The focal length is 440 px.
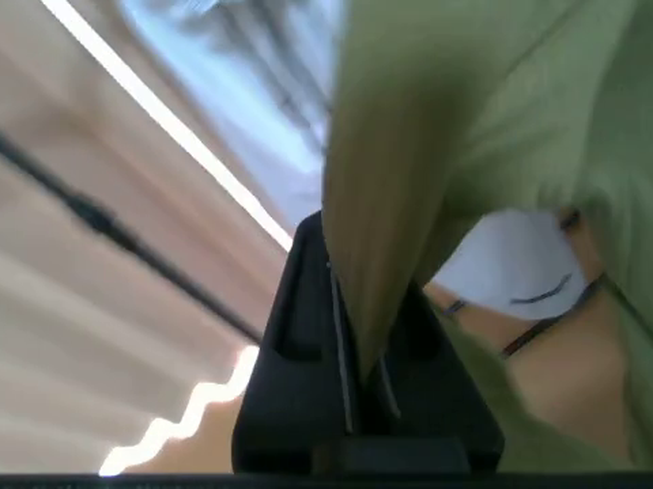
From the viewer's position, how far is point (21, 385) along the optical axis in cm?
95.2

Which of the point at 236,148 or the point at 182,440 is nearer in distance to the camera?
the point at 236,148

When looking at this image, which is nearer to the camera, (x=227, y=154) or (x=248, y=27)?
(x=248, y=27)

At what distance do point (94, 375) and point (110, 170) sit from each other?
0.541 m

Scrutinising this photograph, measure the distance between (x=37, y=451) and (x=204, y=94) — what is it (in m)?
1.067

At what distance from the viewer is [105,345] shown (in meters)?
1.011

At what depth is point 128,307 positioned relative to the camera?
38.78 inches

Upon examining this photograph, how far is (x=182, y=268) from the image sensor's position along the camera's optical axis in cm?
99.8

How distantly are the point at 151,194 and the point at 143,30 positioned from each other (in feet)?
1.322

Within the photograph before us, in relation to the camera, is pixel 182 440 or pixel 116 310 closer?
pixel 116 310

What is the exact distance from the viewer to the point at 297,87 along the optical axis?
496 mm

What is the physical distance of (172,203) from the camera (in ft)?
3.016

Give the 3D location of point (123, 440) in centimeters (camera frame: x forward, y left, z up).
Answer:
(123.6, 58.6, -56.5)

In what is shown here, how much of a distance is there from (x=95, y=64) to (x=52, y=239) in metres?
0.342

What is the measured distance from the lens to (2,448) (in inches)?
40.54

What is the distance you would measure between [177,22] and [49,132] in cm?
37.8

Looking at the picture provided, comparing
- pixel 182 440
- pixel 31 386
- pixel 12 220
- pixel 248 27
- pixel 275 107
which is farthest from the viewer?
pixel 182 440

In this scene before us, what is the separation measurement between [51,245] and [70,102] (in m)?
0.275

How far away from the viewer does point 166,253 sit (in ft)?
3.125

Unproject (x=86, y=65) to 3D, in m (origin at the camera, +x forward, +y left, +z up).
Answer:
(0.678, 0.380, 0.282)

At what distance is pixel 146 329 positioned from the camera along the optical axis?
104.5cm

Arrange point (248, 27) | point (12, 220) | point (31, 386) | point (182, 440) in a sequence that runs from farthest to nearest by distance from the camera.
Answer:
1. point (182, 440)
2. point (31, 386)
3. point (12, 220)
4. point (248, 27)

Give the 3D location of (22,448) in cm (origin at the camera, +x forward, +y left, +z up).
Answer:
(106.3, 76.4, -51.5)
